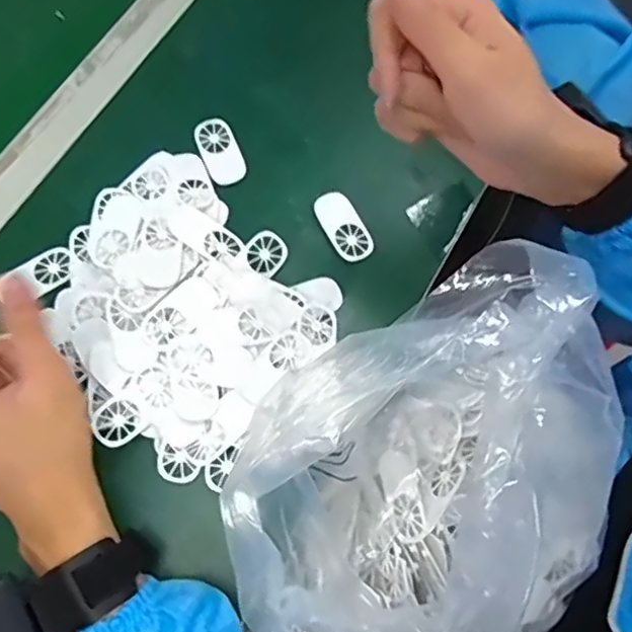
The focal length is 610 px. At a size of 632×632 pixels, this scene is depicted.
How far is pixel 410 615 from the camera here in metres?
0.38

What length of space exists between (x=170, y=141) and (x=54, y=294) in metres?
0.15

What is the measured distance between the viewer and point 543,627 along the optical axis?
383 millimetres

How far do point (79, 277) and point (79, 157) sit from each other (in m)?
0.11

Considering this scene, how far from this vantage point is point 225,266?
0.43 metres

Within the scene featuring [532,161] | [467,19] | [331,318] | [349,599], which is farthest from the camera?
[331,318]

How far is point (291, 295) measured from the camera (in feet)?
1.43

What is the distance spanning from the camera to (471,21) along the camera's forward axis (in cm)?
30.2

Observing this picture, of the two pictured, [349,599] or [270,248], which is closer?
[349,599]

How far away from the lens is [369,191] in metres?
0.48

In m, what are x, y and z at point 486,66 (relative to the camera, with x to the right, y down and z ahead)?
(0.083, -0.121, 0.300)

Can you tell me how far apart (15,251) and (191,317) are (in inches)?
6.02

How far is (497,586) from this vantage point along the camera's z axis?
0.39 m

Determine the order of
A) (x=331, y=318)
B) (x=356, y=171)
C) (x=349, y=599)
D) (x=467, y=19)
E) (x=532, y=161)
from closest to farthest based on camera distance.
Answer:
(x=467, y=19)
(x=532, y=161)
(x=349, y=599)
(x=331, y=318)
(x=356, y=171)

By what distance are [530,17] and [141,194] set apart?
317mm

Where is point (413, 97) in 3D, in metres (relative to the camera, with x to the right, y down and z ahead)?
(0.053, -0.118, 0.333)

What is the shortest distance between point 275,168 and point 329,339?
148mm

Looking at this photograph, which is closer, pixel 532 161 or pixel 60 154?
pixel 532 161

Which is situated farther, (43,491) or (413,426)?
(413,426)

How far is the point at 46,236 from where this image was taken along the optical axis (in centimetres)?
45.9

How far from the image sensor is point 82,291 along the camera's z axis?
428mm

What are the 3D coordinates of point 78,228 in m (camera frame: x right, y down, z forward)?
(-0.175, -0.064, 0.449)

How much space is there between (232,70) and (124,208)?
14.9cm
